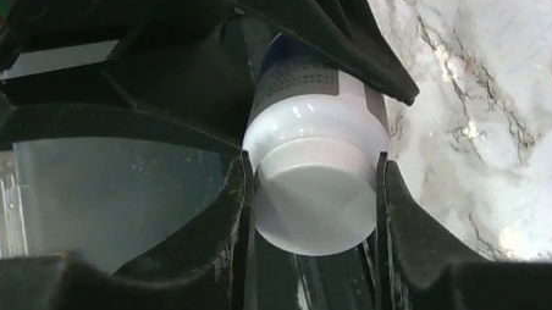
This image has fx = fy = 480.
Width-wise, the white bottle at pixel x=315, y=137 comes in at 0.044m.
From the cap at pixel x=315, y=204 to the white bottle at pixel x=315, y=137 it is 0.019m.
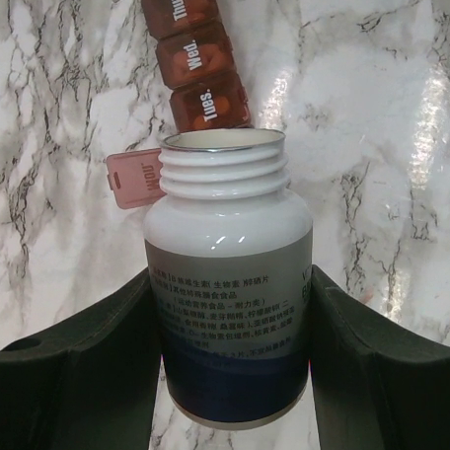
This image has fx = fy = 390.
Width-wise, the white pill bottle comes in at 0.045m.
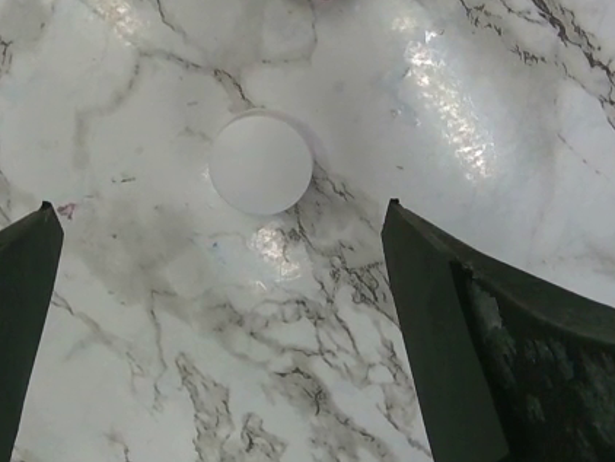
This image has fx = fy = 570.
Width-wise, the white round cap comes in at 0.038m.
